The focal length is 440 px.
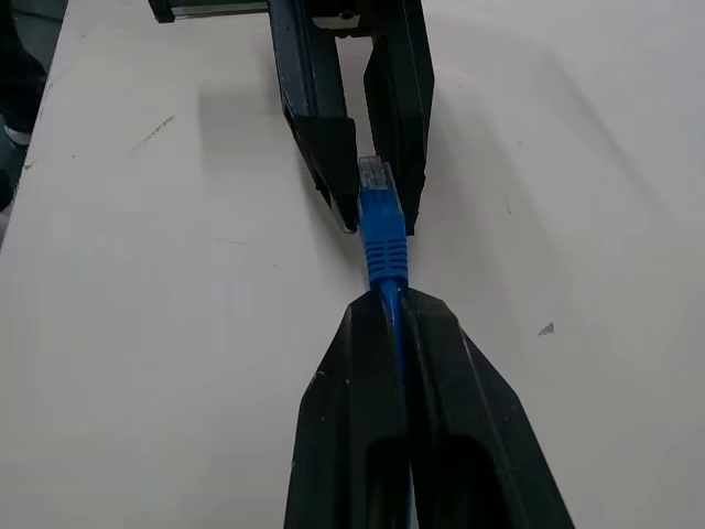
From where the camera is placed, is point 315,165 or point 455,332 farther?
point 315,165

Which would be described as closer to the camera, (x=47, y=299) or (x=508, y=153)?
(x=47, y=299)

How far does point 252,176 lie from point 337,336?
3.69 inches

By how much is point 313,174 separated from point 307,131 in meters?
0.014

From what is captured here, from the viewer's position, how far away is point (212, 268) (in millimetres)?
138

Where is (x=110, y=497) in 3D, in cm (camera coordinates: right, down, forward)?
(-5.8, 5.7, 10.5)

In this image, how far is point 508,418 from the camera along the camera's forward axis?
0.207 ft

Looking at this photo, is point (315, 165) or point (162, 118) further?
point (162, 118)

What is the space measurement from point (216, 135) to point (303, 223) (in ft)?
0.173

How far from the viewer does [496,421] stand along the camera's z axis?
0.203ft

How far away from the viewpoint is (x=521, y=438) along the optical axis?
0.201 feet

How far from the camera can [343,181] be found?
0.114 meters

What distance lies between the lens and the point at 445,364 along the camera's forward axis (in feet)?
0.223

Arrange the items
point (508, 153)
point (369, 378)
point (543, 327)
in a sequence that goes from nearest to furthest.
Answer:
1. point (369, 378)
2. point (543, 327)
3. point (508, 153)

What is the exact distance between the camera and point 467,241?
15.5cm

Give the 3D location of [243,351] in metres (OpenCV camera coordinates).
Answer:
(-0.030, 0.025, 0.126)

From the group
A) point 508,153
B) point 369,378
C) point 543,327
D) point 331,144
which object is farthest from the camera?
point 508,153

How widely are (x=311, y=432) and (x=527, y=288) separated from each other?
11.1 centimetres

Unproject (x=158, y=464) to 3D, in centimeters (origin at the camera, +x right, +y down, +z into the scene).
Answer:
(-4.8, 5.1, 10.9)

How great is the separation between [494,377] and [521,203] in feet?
0.384

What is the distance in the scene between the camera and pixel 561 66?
0.709ft

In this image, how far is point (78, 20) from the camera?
0.629 ft
